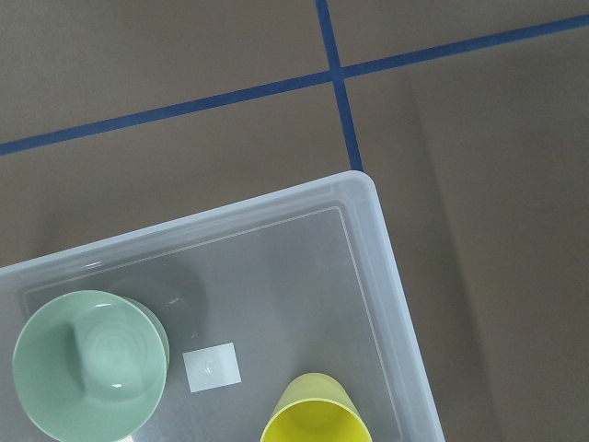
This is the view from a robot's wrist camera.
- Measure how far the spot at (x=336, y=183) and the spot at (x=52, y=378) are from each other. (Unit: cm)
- Around 27.5 cm.
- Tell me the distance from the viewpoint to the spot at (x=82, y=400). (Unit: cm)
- 35.1 cm or so.
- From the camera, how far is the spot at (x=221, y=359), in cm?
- Somewhere near 36.7 cm.
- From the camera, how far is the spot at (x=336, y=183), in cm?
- Looks like 28.2 cm.
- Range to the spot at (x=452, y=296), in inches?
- The depth is 14.4 in.
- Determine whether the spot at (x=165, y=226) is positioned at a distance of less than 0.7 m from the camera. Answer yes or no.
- yes
